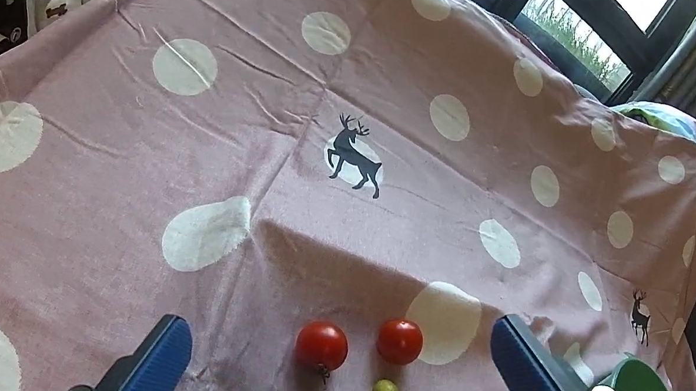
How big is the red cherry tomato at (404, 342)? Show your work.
Physical span ≈ 3.1 cm
Edges: (377, 338), (422, 345)
Apparent span = √((422 − 377)² + (345 − 338)²) = 46 px
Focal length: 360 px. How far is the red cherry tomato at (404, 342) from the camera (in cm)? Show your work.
Depth = focal length × physical span ÷ apparent span = 360 × 3.1 ÷ 46 = 24.3 cm
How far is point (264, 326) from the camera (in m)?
0.205
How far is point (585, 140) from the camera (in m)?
0.521
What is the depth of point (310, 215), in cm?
26.8
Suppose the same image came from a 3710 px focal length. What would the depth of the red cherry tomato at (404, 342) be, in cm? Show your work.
Depth = focal length × physical span ÷ apparent span = 3710 × 3.1 ÷ 46 = 250.0 cm
